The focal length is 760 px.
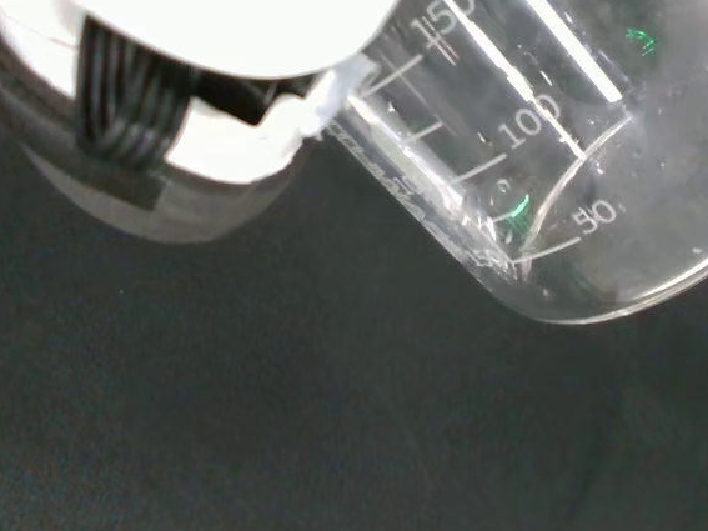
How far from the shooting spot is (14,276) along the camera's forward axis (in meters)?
0.222

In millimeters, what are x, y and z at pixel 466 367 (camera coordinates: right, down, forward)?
(42, 39, 285)

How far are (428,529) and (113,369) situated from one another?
12.7cm

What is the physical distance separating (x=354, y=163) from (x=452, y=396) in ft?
0.307

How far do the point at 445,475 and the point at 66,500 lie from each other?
0.425 feet

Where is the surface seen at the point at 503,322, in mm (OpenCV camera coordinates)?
(58, 22, 292)

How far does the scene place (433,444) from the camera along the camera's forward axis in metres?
0.278

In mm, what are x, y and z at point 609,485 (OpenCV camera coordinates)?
(105, 90, 312)

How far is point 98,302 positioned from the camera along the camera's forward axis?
0.231 metres

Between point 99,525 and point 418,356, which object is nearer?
point 99,525

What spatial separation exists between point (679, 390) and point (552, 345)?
0.236 ft

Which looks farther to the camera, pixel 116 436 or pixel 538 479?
pixel 538 479

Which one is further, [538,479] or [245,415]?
[538,479]

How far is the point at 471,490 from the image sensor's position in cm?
28.4

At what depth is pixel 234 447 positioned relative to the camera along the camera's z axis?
0.247m

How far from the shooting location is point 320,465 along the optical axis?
25.9cm

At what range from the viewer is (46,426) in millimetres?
224

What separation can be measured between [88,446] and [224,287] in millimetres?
62

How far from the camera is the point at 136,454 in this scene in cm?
23.5

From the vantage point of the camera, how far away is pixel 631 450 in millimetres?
318

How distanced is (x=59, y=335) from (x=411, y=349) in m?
0.118
